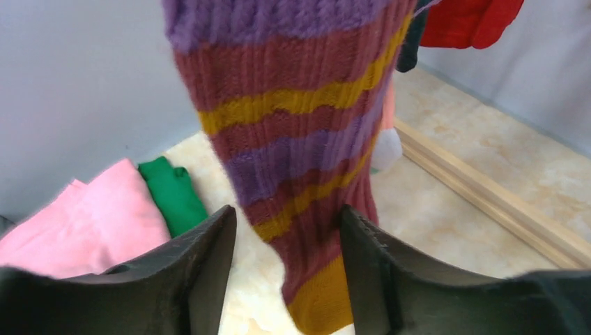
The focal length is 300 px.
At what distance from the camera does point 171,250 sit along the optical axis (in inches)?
3.47

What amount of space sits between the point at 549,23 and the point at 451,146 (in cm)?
18.3

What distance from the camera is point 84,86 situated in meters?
0.418

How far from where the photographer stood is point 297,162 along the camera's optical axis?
0.346 ft

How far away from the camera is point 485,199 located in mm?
349

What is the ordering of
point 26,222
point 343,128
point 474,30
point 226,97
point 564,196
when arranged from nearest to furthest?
1. point 226,97
2. point 343,128
3. point 474,30
4. point 564,196
5. point 26,222

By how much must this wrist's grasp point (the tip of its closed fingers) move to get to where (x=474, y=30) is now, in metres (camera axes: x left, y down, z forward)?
(-0.190, -0.165, 0.162)

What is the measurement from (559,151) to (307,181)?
1.487ft

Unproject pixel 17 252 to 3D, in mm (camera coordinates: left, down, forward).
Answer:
(351, 105, 376)

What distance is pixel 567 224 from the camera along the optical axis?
0.343 m

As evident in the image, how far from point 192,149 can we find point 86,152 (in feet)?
0.545

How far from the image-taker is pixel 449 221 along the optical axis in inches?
14.32

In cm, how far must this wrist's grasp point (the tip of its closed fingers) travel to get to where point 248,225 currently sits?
26.0

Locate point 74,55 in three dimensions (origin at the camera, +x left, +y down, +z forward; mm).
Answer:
(290, -149, 389)

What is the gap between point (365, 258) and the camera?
9.9 centimetres

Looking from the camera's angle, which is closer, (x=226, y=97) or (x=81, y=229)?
(x=226, y=97)

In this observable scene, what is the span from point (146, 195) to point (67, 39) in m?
0.219

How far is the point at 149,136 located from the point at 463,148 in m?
0.498

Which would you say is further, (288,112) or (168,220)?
(168,220)

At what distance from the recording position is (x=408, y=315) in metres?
0.063

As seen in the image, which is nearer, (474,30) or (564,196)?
(474,30)

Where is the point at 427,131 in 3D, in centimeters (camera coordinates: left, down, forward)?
(-19.7, -5.6, 44.8)

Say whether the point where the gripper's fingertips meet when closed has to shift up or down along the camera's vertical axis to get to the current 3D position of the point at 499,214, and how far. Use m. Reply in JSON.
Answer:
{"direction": "down", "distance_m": 0.032}

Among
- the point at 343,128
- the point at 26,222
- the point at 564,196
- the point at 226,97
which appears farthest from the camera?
the point at 26,222

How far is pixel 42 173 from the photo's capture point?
459 millimetres

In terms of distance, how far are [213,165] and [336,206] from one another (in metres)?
0.366

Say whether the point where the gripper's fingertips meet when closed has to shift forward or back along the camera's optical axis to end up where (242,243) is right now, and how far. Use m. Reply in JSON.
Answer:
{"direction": "forward", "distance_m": 0.233}
